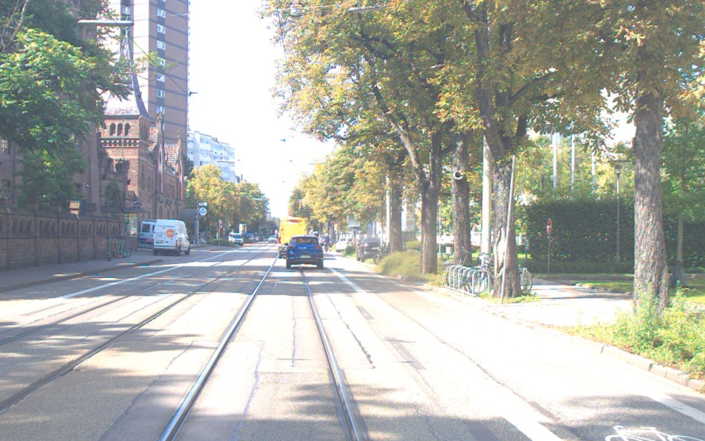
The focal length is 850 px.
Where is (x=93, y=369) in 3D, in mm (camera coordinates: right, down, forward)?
(-2889, 1579, 9335)

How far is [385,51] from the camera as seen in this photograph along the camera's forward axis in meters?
30.3

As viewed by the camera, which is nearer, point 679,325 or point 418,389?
point 418,389

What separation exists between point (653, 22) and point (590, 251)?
25.9 meters

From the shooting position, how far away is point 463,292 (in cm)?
2400

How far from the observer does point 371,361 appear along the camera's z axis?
33.9 feet

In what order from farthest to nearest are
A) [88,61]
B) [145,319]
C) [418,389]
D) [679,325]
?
[88,61]
[145,319]
[679,325]
[418,389]

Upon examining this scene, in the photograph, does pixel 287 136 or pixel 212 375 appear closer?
pixel 212 375

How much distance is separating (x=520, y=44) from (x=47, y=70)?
23.8m

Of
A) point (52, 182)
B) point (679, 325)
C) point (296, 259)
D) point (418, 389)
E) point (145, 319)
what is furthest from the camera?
point (52, 182)

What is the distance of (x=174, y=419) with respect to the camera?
6.95m

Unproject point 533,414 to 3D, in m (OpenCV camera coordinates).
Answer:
(1.62, 1.66, 7.75)

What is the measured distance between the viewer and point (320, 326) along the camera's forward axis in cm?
1468

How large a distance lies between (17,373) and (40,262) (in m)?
27.3

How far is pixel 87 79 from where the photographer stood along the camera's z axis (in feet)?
117

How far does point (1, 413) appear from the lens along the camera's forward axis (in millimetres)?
6985

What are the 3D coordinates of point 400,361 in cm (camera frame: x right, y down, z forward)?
(58, 163, 1036)

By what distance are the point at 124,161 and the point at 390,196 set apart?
36.2 metres

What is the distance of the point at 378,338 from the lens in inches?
506

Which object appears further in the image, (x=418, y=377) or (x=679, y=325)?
(x=679, y=325)

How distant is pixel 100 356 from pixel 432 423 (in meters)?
4.93

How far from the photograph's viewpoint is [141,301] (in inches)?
738

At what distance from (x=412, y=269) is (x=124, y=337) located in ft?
77.7
